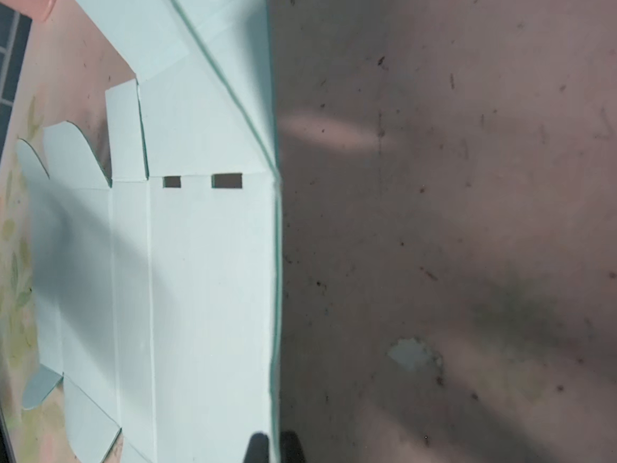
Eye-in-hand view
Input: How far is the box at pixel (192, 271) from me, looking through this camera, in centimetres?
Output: 14.5 centimeters or so.
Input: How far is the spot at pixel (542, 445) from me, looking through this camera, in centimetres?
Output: 10.2 centimeters or so.
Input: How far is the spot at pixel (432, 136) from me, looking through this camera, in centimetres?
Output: 12.9 centimeters or so.
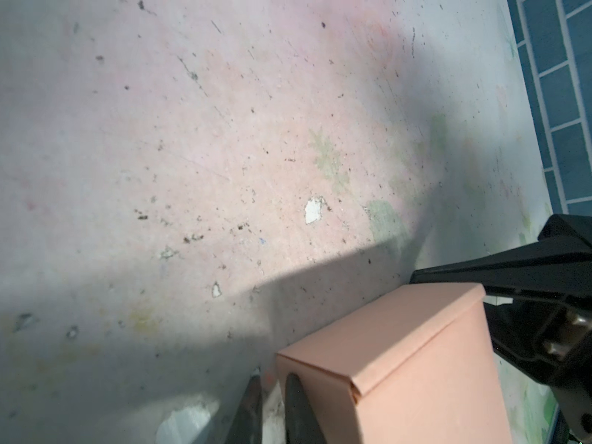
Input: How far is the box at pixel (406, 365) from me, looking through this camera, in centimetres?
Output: 8.7 centimeters or so.
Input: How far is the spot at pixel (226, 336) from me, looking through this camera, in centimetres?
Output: 9.0 centimeters or so.
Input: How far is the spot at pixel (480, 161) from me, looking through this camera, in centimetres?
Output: 29.1 centimeters or so.
